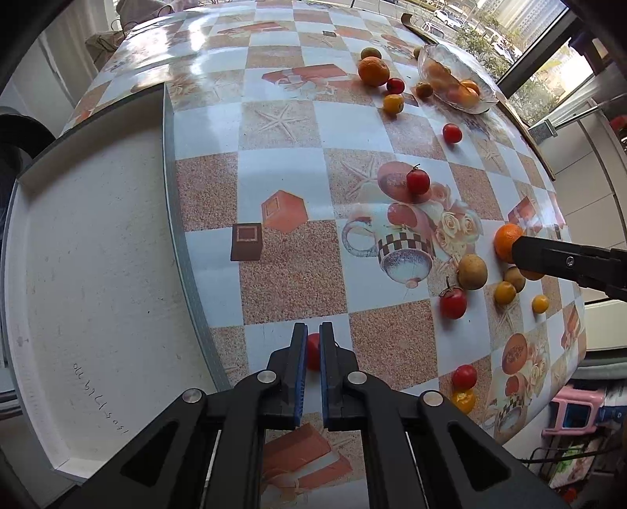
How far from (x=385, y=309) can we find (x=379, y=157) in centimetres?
12.6

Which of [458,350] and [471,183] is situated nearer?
[458,350]

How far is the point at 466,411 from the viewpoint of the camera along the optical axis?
0.134 meters

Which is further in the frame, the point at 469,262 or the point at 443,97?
the point at 443,97

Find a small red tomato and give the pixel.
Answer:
[312, 351]

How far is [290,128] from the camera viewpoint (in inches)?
6.97

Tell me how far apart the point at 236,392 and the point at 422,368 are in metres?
0.139

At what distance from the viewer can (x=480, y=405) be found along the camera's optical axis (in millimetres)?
151

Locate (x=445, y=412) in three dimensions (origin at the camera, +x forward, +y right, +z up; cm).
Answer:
(5.7, 4.0, -4.5)

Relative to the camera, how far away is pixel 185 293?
0.387 ft

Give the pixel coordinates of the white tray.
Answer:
[90, 274]

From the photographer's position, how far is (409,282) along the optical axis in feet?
0.546

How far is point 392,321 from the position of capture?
15.8 cm

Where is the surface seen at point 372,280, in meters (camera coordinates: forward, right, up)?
(0.161, 0.038, -0.009)

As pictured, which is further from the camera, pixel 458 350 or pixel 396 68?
pixel 396 68

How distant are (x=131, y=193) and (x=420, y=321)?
23.8 centimetres

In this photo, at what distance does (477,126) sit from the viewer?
0.787 feet

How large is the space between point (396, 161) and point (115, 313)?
24.9cm

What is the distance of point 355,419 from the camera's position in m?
0.064
